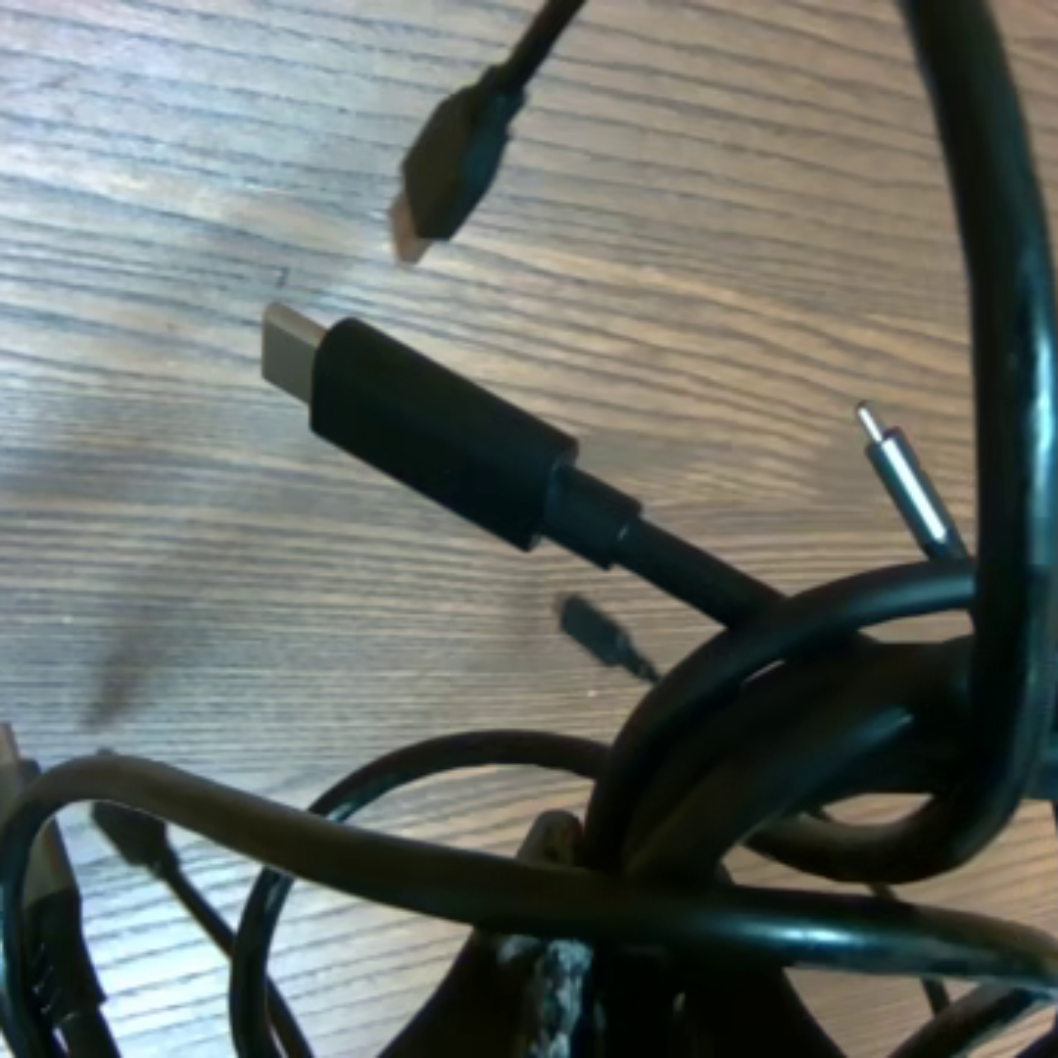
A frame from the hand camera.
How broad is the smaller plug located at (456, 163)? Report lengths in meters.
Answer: ~0.022 meters
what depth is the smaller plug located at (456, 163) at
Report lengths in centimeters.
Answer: ~27.1 centimeters
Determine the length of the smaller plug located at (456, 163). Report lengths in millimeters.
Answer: ~62 millimeters
